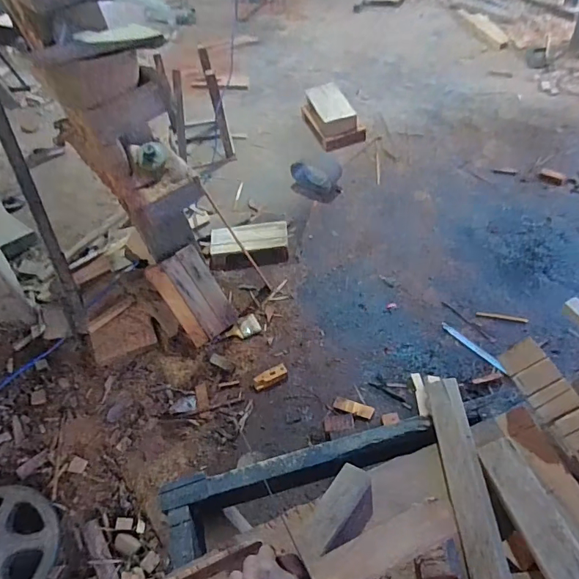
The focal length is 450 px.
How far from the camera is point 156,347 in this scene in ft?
5.50

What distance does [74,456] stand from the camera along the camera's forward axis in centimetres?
144.9

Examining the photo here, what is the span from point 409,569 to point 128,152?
1.25 metres

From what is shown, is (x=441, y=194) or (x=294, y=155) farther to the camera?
(x=294, y=155)

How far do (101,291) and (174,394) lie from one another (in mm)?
575

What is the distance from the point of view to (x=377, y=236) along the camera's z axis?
1.99 meters

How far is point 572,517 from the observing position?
0.54 m

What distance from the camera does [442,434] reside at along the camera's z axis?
2.198 ft

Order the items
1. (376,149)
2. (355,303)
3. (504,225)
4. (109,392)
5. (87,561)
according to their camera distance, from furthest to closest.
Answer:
(376,149)
(504,225)
(355,303)
(109,392)
(87,561)

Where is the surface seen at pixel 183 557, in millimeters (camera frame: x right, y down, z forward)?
(-157, 397, 620)

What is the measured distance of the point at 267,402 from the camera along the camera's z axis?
4.960 ft

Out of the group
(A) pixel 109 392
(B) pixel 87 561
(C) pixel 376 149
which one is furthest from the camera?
(C) pixel 376 149

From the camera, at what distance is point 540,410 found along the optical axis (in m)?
0.61

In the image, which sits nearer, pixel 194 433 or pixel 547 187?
pixel 194 433

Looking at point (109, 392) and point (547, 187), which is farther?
point (547, 187)

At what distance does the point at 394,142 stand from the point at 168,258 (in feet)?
4.74

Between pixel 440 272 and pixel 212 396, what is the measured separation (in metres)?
1.01

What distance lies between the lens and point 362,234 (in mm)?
2004

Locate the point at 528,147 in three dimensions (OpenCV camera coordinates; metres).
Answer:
(1.147, -0.657, 2.274)

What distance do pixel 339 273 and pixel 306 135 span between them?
1019mm

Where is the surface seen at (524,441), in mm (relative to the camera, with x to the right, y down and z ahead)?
(346, 225, 627)

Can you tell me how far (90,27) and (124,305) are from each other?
34.97 inches

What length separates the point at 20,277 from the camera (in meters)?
2.00
